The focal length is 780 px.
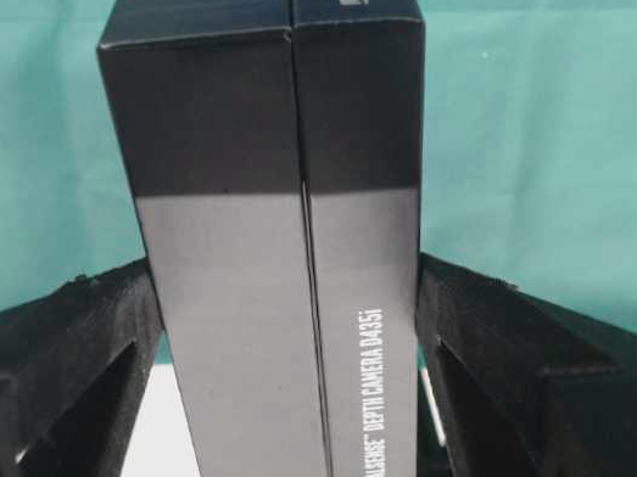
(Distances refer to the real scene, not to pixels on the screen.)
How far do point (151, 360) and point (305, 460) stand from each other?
0.154ft

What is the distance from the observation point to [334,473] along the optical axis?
0.591ft

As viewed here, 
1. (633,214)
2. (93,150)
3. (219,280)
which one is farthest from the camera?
(633,214)

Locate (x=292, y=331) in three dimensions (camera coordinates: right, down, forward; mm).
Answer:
(-5, 19, 157)

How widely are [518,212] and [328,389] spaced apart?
0.351m

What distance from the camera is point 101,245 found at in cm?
47.4

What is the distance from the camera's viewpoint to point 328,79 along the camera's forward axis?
0.124 m

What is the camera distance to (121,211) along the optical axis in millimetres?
465

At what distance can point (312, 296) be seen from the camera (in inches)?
5.99

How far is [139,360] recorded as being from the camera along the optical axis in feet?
0.468

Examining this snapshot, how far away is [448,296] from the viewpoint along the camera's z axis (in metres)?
0.136

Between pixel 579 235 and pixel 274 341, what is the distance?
38.8cm

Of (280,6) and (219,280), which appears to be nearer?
(280,6)

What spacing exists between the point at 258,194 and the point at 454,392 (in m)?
0.049

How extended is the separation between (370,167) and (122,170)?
0.343 m

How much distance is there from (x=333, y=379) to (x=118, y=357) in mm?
48

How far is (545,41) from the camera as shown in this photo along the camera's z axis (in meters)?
0.443

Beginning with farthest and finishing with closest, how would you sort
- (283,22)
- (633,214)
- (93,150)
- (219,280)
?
(633,214) → (93,150) → (219,280) → (283,22)

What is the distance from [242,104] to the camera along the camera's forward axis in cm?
12.6

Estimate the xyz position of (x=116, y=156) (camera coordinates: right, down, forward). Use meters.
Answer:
(-0.118, -0.048, 0.449)

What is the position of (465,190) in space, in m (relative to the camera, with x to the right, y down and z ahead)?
(0.090, -0.029, 0.480)

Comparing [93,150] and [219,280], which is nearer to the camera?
[219,280]

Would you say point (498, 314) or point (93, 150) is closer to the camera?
point (498, 314)
